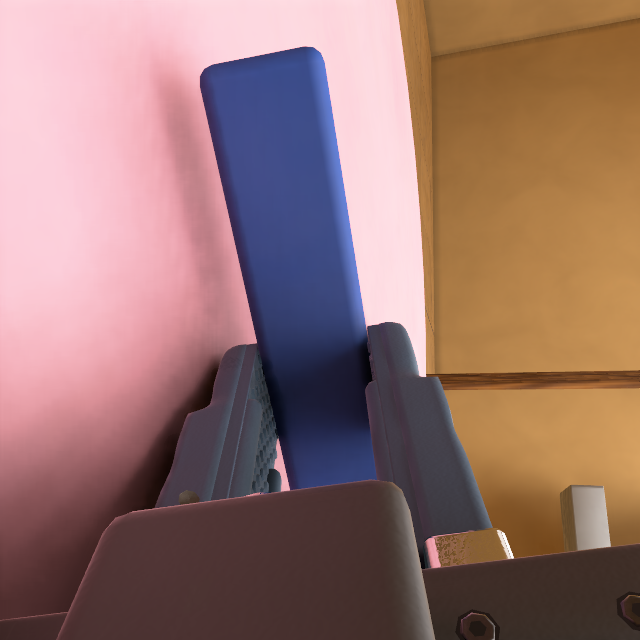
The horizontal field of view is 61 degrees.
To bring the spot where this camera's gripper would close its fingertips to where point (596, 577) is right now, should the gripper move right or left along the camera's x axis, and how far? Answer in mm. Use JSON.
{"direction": "right", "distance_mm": 32}

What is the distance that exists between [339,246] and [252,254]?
22mm

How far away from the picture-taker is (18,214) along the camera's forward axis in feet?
0.293

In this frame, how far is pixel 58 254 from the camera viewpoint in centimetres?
9.7

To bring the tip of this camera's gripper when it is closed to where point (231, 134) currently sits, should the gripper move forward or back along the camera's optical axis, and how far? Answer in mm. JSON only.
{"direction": "back", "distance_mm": 29}

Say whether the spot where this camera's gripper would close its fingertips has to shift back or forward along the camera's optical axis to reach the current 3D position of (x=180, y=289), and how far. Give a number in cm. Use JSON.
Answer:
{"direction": "back", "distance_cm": 2.2}

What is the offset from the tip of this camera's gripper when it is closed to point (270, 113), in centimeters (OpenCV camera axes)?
(-1.2, -6.4, -3.1)

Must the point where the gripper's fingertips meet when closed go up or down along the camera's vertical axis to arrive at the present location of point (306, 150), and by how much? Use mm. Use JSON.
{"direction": "up", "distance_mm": 56}

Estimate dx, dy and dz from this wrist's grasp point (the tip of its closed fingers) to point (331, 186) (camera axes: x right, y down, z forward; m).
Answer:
(0.003, -0.048, -0.026)

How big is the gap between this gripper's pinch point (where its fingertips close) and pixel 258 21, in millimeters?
129

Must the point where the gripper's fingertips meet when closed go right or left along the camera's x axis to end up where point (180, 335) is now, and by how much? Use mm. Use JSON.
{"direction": "left", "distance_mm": 35}

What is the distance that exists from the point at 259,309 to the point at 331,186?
0.036 meters

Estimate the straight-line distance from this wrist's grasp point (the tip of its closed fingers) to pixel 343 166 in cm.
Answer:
17.8

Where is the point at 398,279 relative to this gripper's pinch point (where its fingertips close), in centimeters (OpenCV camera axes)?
(6.8, -5.1, 31.6)

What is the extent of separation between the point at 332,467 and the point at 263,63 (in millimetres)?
107

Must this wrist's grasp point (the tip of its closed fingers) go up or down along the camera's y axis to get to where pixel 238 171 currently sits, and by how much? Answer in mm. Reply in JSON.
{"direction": "up", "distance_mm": 52}

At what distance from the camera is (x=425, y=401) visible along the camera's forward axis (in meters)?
0.114

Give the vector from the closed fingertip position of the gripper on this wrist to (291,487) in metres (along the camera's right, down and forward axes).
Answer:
(-0.009, 0.033, 0.002)

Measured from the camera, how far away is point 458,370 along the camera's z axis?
2.710m

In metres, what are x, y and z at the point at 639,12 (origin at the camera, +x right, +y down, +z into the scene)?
(1.828, -1.759, 3.109)
